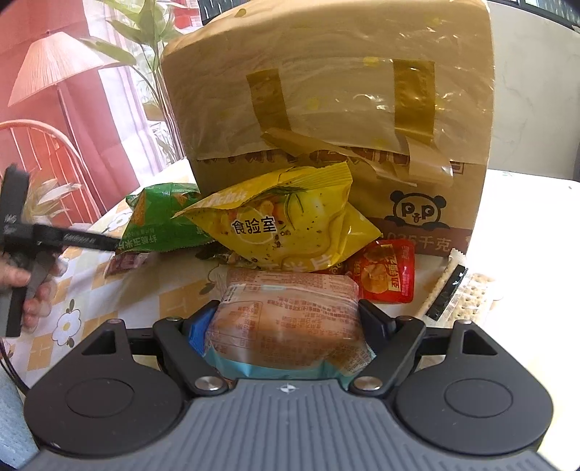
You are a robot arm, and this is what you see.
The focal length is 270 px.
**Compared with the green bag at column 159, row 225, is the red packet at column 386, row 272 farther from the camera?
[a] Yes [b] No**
b

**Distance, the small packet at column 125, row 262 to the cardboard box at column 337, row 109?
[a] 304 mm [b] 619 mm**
a

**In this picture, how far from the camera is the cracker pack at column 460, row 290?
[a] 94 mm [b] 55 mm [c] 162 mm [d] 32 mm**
c

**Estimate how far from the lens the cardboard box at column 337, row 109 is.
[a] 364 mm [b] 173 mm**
b

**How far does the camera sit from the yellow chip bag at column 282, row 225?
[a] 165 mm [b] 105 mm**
a

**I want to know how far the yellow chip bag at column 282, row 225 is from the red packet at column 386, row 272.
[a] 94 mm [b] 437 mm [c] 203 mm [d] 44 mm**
a

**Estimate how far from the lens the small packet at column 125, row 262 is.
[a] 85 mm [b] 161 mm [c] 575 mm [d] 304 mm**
d

